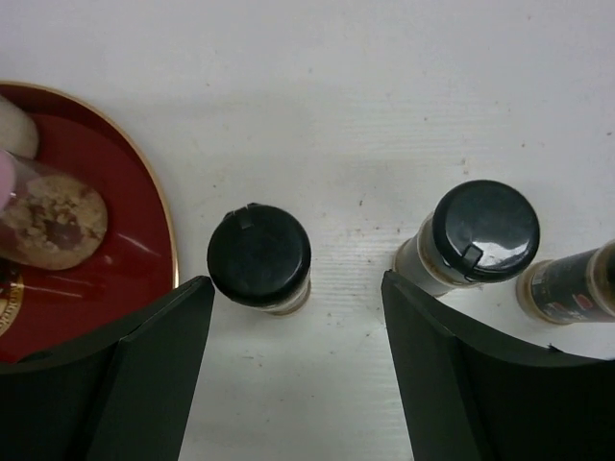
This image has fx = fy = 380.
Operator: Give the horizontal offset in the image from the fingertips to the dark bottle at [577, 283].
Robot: 0.137m right
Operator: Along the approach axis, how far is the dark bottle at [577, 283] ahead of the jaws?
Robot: Approx. 0.017m
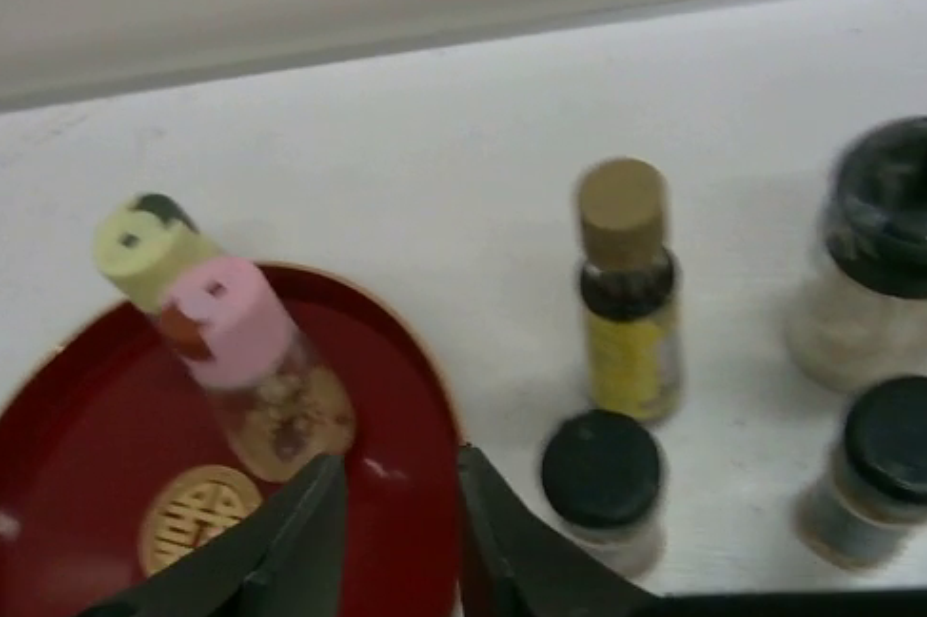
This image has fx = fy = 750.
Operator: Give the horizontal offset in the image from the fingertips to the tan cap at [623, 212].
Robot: 0.067m right
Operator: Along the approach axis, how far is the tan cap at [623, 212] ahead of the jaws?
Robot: Approx. 0.103m
